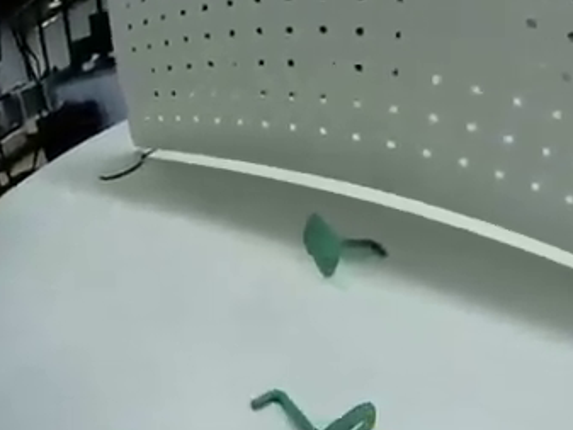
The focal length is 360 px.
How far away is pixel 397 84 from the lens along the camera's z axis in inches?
8.49

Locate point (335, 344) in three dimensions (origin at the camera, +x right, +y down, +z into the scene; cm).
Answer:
(2.3, 6.1, 16.2)

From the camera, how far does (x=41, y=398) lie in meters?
0.14

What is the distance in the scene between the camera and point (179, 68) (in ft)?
0.99

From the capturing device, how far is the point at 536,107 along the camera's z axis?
0.17 metres

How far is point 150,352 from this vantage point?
16.4 centimetres

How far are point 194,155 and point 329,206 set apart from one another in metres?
0.17

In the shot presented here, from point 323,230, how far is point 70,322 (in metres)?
0.17

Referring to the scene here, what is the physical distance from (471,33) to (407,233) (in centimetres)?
14.0

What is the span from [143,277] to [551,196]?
0.27m

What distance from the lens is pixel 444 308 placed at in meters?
0.17

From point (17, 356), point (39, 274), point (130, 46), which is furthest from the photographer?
point (130, 46)

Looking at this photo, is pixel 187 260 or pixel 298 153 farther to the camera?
pixel 298 153

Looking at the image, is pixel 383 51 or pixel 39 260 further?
pixel 39 260

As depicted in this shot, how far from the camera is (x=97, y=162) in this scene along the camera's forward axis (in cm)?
41.1

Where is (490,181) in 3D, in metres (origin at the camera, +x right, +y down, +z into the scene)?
(0.132, -0.028, 0.211)

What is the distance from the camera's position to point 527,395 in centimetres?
12.4

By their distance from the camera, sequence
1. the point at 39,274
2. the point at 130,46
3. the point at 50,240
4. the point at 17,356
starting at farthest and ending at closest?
the point at 130,46 > the point at 50,240 > the point at 39,274 > the point at 17,356

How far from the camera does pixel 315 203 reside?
10.65 inches

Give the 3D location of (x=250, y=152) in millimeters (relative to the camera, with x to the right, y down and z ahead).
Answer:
(-31, -55, 310)

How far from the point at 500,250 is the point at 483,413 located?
0.418 ft

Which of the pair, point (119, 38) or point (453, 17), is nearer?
point (453, 17)

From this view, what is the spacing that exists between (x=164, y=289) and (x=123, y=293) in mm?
29
